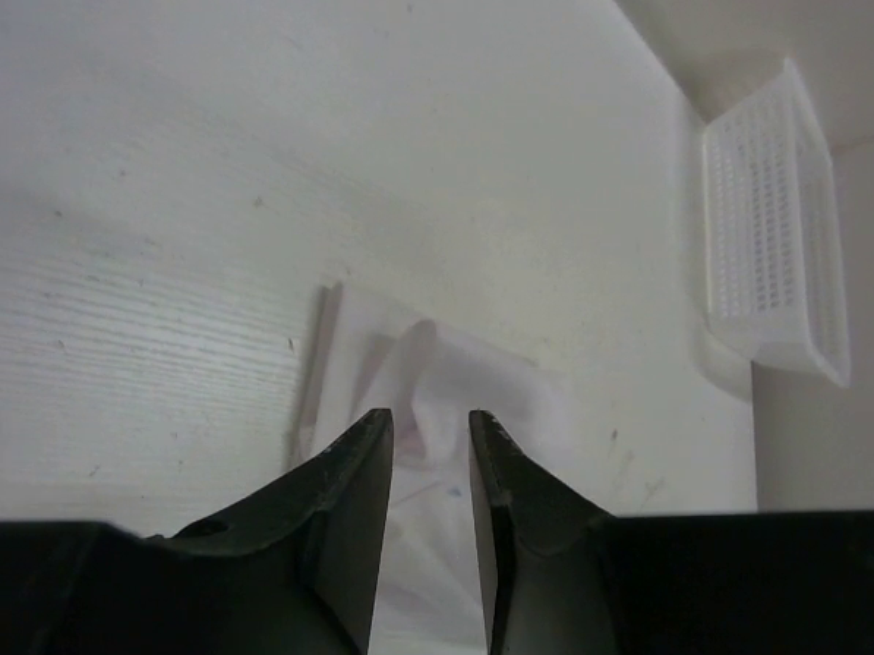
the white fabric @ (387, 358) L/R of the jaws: left
